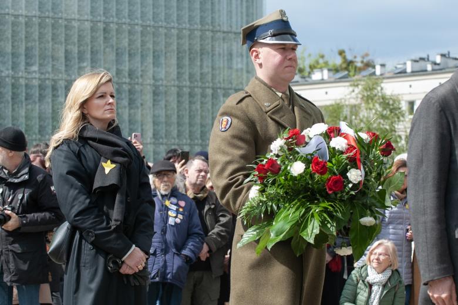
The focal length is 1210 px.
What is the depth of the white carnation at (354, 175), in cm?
637.4
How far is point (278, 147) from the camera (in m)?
6.638
